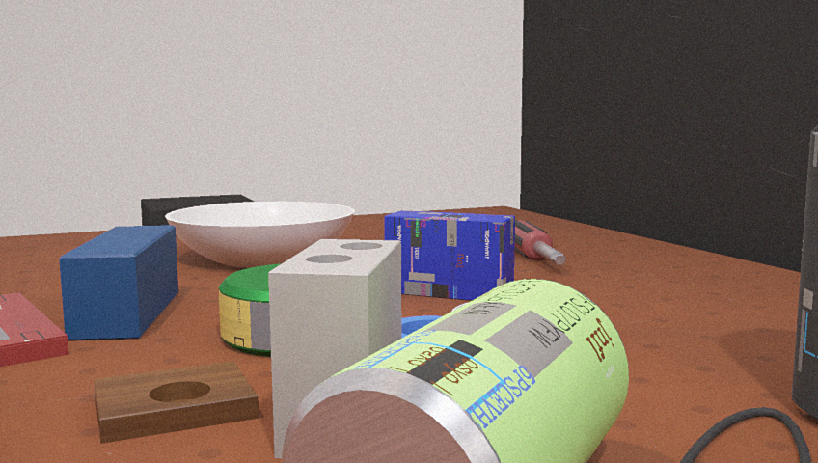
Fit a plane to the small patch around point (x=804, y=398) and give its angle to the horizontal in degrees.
90 deg
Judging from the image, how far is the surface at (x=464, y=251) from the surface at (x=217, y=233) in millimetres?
196 mm
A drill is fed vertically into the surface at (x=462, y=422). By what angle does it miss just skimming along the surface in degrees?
31 deg
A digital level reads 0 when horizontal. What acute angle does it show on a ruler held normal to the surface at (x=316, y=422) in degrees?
0 deg
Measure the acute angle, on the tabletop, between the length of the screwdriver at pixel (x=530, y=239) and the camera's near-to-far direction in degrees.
6 deg
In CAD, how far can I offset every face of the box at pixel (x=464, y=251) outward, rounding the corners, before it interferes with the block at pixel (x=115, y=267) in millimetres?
144 mm
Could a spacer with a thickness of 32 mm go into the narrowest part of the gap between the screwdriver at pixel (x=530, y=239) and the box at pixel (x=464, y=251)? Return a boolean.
True
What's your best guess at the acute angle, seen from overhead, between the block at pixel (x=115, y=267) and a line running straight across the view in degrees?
85 deg
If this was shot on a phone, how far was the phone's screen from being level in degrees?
81 deg
